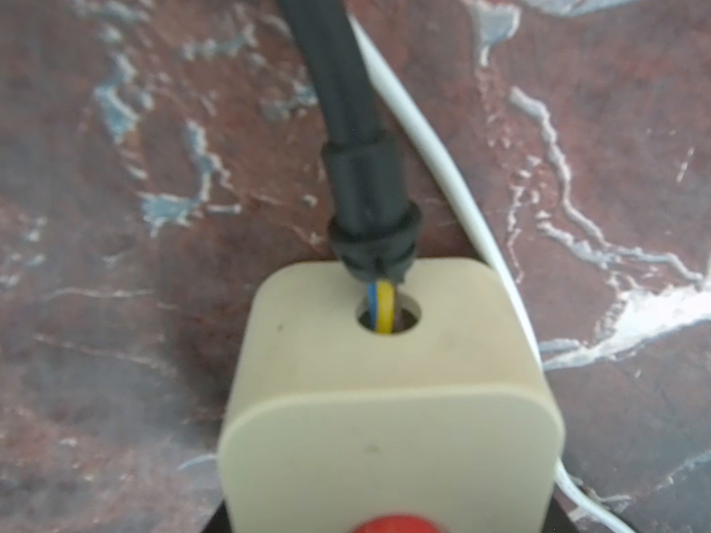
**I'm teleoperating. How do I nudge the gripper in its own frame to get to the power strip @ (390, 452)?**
It needs 0.00 meters to the right, 0.03 meters up and 0.02 meters back.

